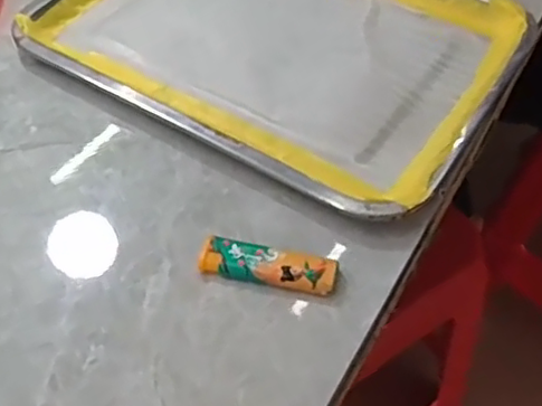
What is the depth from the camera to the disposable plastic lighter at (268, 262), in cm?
39.3
